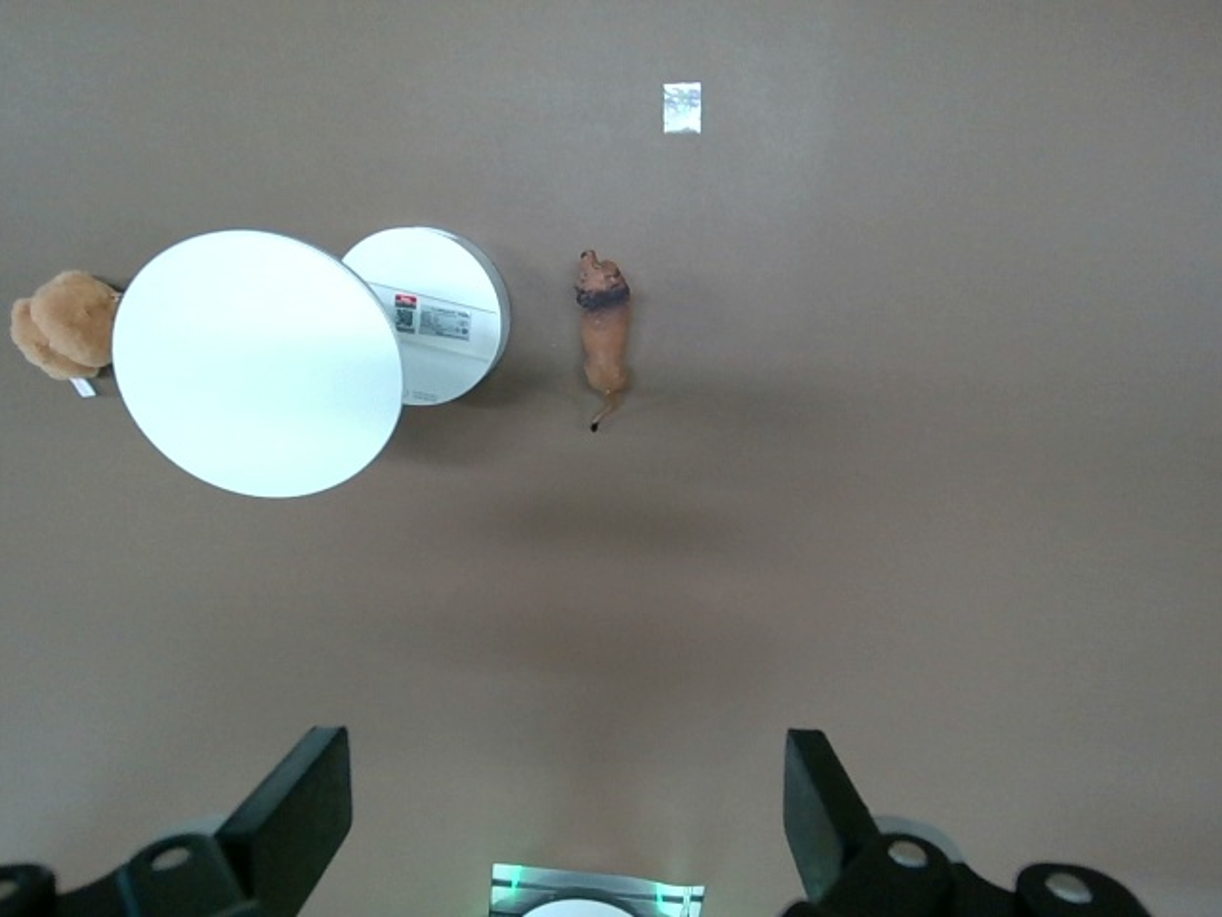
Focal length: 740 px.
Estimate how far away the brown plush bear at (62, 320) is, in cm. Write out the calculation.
Actual size ≈ 7.5 cm
Endpoints: (54, 376), (70, 272)
Apparent size = √((70 − 54)² + (376 − 272)²) = 105 px
Depth = focal length × actual size / apparent size = 740 × 7.5 / 105 = 52.9 cm
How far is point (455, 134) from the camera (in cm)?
48.6
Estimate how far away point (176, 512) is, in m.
0.577
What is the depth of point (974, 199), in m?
0.488
